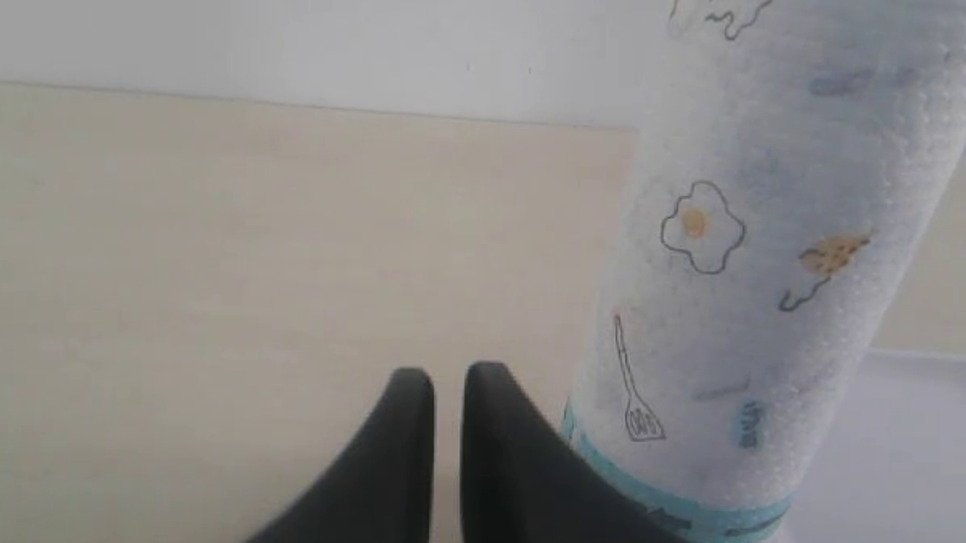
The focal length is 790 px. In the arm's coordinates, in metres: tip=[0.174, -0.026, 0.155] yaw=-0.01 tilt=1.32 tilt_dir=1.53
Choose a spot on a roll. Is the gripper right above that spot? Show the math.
Roll: pixel (757, 253)
Spot straight below the gripper: below the picture
Error right in the picture: about 0.079 m
Error up in the picture: about 0.085 m
Picture right, in the arm's axes = (cos(yaw), sin(yaw)) = (cos(-0.01), sin(-0.01)) = (1.000, -0.010)
Picture up, in the arm's axes = (-sin(yaw), cos(yaw)) = (0.010, 1.000)
Move = error right * picture right + error up * picture up = 0.079 * (1.000, -0.010) + 0.085 * (0.010, 1.000) = (0.080, 0.084) m
Target = tip + move = (0.174, -0.026) + (0.080, 0.084) = (0.254, 0.058) m
Distance to move = sqrt(0.080^2 + 0.084^2) = 0.116 m
Lined up (within 0.02 m)? 0.116 >= 0.02, so no
